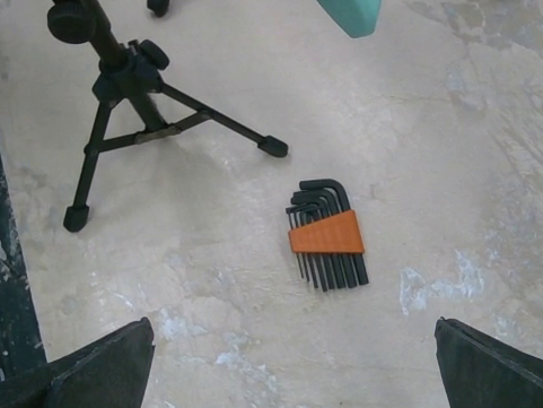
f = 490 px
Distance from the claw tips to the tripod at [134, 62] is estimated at 9.0 in.
